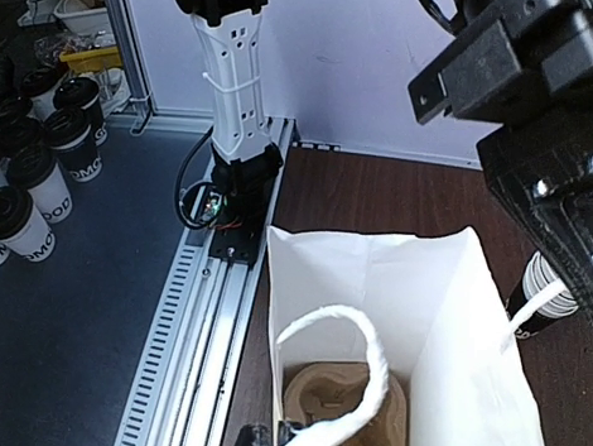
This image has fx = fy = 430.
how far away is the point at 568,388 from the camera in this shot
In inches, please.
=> 19.2 inches.
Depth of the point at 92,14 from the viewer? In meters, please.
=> 0.757 meters.
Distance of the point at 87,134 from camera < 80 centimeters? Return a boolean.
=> True
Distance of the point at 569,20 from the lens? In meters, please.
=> 0.074 meters.
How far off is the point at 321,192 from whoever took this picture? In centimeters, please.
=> 68.9 centimeters.
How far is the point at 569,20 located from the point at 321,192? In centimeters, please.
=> 61.5 centimeters.
